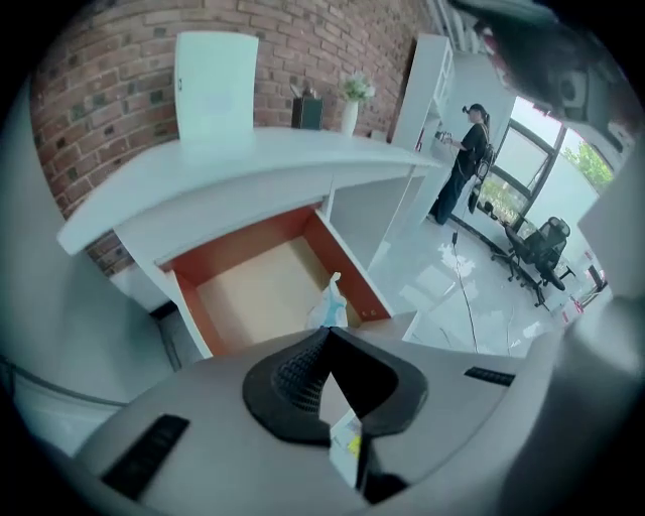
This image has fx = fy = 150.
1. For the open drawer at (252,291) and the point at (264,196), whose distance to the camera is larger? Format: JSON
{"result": "open drawer at (252,291)"}
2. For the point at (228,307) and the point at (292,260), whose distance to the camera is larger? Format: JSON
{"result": "point at (292,260)"}
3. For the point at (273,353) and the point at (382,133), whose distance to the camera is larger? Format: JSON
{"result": "point at (382,133)"}
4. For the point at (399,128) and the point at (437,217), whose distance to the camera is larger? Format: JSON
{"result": "point at (437,217)"}
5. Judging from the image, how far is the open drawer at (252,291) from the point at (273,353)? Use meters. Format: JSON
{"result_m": 0.245}
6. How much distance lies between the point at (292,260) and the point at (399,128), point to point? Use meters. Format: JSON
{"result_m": 1.676}
